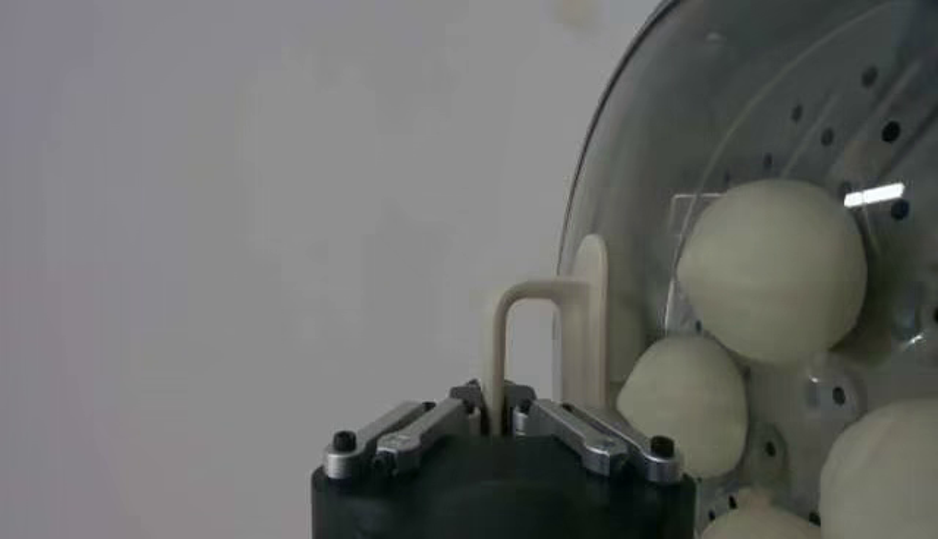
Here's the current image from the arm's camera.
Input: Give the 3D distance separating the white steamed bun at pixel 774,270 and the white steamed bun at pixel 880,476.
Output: 6.9cm.
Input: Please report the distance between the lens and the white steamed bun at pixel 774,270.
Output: 17.1cm.
